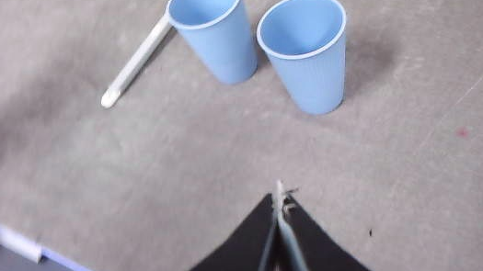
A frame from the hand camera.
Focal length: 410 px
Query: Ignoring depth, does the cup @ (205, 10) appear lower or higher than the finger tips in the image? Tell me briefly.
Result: The cup @ (205, 10) is higher in the image.
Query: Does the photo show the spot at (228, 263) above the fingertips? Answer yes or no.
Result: No.
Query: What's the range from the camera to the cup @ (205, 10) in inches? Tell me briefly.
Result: The depth at the cup @ (205, 10) is 18.9 inches.
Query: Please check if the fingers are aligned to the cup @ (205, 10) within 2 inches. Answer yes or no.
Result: No.
